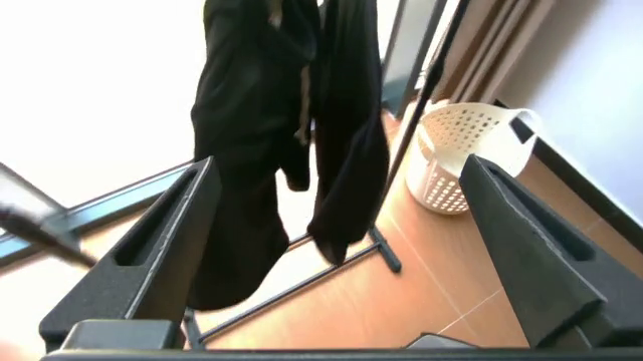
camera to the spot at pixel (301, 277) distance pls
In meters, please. approximately 1.213m
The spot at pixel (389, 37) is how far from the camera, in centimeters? approximately 143.0cm
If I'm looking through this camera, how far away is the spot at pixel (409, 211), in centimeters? approximately 137.9cm
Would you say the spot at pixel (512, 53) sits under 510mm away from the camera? no
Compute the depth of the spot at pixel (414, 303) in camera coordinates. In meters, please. approximately 1.182m
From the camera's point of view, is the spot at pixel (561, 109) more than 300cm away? no
